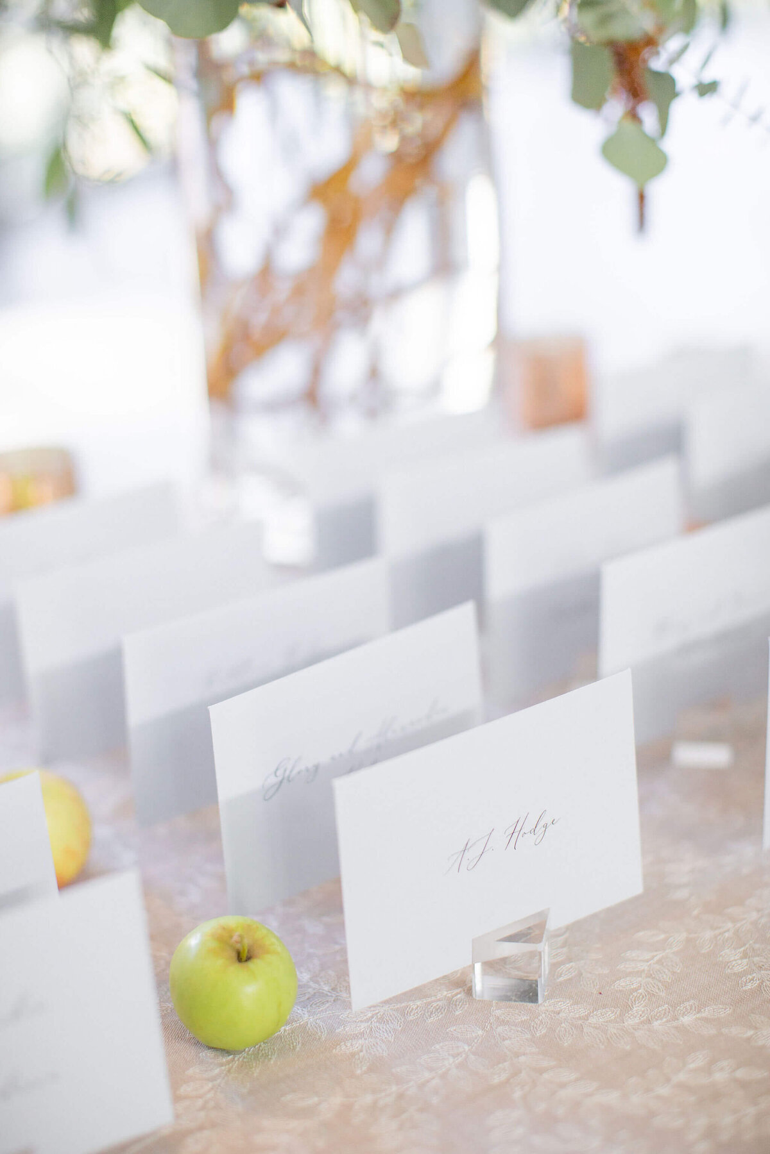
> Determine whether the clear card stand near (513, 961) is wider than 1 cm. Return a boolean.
true
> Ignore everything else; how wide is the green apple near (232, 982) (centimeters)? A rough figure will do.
Close to 5 cm.
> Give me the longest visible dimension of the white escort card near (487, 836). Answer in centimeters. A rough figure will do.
close to 12 cm
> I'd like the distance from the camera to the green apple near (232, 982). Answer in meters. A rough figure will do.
Around 0.58 m.
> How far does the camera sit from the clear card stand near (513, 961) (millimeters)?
It's roughly 613 mm from the lens.
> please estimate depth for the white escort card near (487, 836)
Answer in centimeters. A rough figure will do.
That's 60 cm.
